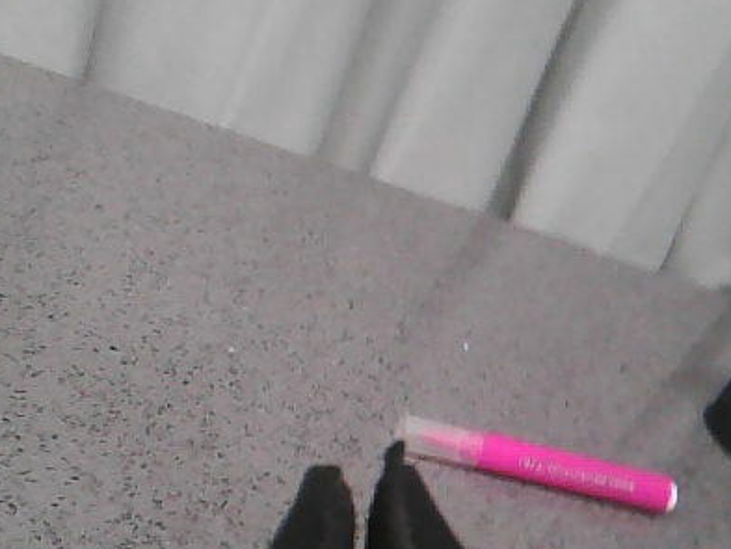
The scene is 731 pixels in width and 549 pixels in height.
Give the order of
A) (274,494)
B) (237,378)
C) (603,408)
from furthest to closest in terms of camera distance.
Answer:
(603,408) > (237,378) > (274,494)

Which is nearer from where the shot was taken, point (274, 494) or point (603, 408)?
point (274, 494)

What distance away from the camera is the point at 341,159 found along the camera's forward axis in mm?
638

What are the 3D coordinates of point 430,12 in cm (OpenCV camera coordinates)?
(4.3, -17.2, 59.7)

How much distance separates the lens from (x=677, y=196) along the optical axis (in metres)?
0.671

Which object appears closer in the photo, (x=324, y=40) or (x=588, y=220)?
(x=324, y=40)

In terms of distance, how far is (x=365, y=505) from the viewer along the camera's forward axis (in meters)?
0.335

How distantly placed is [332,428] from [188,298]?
9.2 cm

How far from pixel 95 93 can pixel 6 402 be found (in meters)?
0.296

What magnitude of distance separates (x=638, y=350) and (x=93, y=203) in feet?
1.065

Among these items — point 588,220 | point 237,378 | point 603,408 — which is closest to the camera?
point 237,378

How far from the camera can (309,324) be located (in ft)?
1.410

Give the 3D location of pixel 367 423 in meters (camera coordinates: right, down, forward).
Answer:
(0.001, 0.062, 0.380)

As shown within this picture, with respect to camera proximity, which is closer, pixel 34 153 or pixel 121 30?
pixel 34 153

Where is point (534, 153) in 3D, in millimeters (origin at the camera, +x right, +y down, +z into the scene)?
(122, -87, 654)

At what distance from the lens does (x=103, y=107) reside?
1.794 ft

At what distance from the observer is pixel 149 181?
0.489 metres

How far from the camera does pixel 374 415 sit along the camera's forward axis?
38.7 centimetres

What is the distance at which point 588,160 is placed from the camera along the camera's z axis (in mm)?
646

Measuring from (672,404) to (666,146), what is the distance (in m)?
0.216

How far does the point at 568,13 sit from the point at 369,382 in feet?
1.089

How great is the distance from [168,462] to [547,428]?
7.66 inches

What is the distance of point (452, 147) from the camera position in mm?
636
